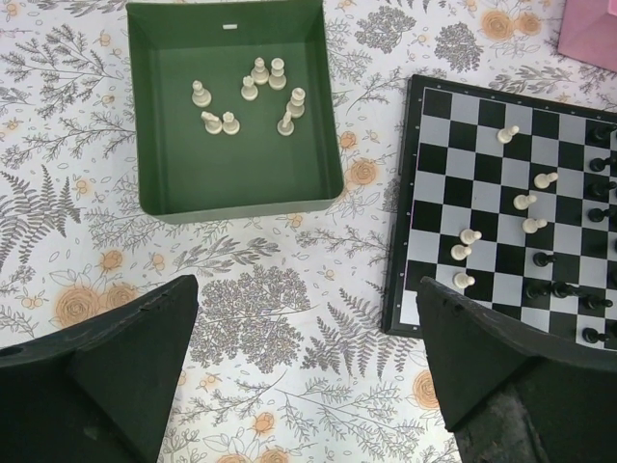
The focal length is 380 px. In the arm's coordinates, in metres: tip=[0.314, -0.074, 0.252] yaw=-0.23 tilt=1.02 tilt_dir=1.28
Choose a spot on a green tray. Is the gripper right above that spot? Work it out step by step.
Green tray: pixel (159, 177)
Going straight down, the gripper lands at: (284, 288)
Offset right in the picture ≈ -0.132 m
Offset up in the picture ≈ 0.110 m
Picture right, in the arm's axes = (cos(yaw), sin(yaw)) = (cos(-0.23), sin(-0.23)) = (0.974, -0.228)
Picture up, in the arm's axes = (-sin(yaw), cos(yaw)) = (0.228, 0.974)
Move = offset right × picture right + offset up × picture up = -0.132 × (0.974, -0.228) + 0.110 × (0.228, 0.974) = (-0.103, 0.137) m
Goal = tip + move = (0.314, -0.074) + (-0.103, 0.137) = (0.211, 0.063) m
Distance to move = √((-0.103)² + 0.137²) = 0.171 m
Lined up (within 0.02 m)? 0.171 ≥ 0.02, so no
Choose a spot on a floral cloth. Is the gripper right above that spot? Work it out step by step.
Floral cloth: pixel (87, 222)
Going straight down, the gripper lands at: (284, 288)
Offset right in the picture ≈ -0.202 m
Offset up in the picture ≈ 0.063 m
Picture right, in the arm's axes = (cos(yaw), sin(yaw)) = (cos(-0.23), sin(-0.23)) = (0.974, -0.228)
Picture up, in the arm's axes = (-sin(yaw), cos(yaw)) = (0.228, 0.974)
Move = offset right × picture right + offset up × picture up = -0.202 × (0.974, -0.228) + 0.063 × (0.228, 0.974) = (-0.182, 0.107) m
Goal = tip + move = (0.314, -0.074) + (-0.182, 0.107) = (0.132, 0.033) m
Distance to move = √((-0.182)² + 0.107²) = 0.211 m
Lined up (within 0.02 m)? 0.211 ≥ 0.02, so no
